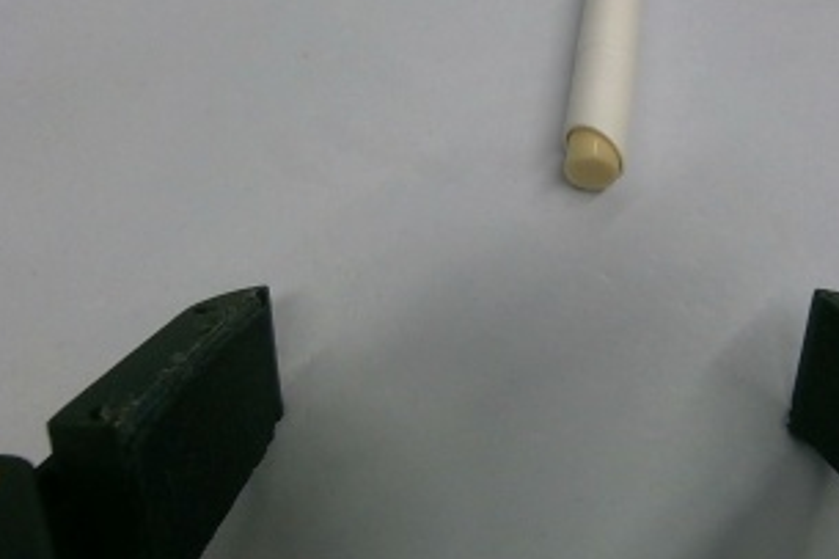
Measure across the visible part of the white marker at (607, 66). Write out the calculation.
True size ≈ 1.2 cm
Edges: (575, 62), (633, 70)
Apparent size = √((633 - 575)² + (70 - 62)²) = 59 px
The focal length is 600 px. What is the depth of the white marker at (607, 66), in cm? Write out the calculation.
Distance = focal length × true size / apparent size = 600 × 1.2 / 59 = 12.2 cm
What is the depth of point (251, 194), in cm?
12.2
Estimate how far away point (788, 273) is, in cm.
11.5
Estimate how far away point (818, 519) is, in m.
0.097
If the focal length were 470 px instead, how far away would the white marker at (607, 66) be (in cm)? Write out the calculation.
Distance = focal length × true size / apparent size = 470 × 1.2 / 59 = 9.6 cm
